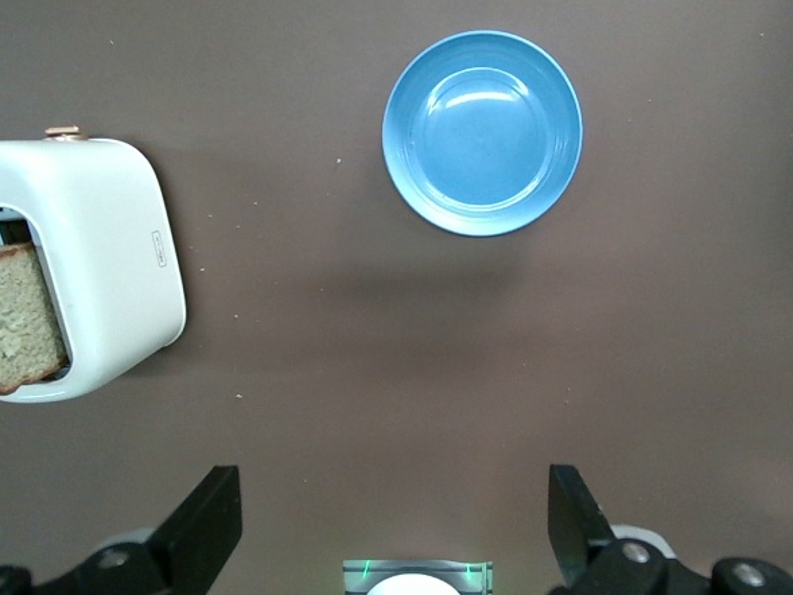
**Question:** Robot self-check: advance 12 cm in gripper direction; still short of the bread slice? Reply YES or NO.
**Answer:** YES

**Question:** offset fingertips→the blue plate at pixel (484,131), gripper frame, all three axes
Measure in cm.
**Answer:** right 6.5, up 17.9 and forward 38.8

**Question:** Could you tell me how far to the left or right the bread slice is from the fingers, in cm?
**Answer:** left 31.6

